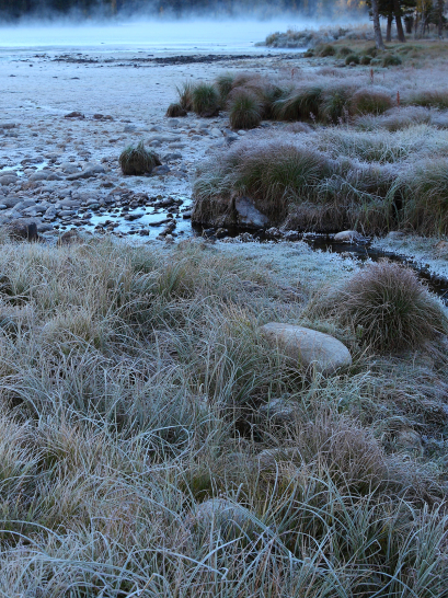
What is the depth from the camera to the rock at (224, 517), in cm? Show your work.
Edge pixels: (194, 510), (263, 530)
Physical size across the view ≈ 24.4 cm
Size in the image = sqrt((263 - 194)^2 + (530 - 510)^2) = 72 px
Focal length ≈ 640 px
Depth = focal length * physical size / size in the image = 640 * 24.4 / 72 = 216.9 cm
